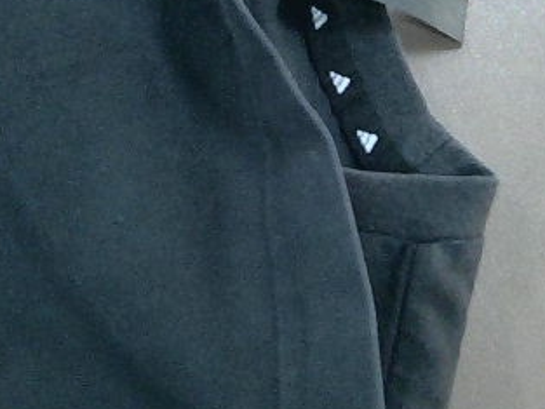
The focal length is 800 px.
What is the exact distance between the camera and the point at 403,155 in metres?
0.21

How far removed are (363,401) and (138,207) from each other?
2.80 inches

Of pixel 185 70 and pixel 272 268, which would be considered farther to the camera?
pixel 185 70

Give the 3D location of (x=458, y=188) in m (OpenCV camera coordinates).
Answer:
(0.047, -0.004, 0.201)

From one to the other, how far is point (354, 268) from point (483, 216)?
1.77 inches

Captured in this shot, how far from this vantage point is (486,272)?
0.681 ft

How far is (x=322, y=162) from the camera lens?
187mm

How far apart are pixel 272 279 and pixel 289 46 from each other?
71 millimetres

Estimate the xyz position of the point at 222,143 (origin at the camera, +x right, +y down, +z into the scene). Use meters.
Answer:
(-0.012, -0.015, 0.200)

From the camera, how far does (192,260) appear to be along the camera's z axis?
193 millimetres

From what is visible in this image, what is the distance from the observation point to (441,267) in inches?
7.76

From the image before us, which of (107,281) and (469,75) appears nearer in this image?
(107,281)

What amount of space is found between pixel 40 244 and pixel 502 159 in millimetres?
121

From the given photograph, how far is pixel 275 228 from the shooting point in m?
0.19

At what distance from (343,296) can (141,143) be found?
66 millimetres

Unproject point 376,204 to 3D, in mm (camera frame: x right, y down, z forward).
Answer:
(26, 0, 201)

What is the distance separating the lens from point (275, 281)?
18.8cm

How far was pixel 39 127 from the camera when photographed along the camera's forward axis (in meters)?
0.21

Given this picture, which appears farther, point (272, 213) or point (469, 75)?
point (469, 75)

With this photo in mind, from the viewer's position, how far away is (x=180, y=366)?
187 millimetres

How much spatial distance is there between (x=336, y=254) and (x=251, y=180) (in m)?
0.03
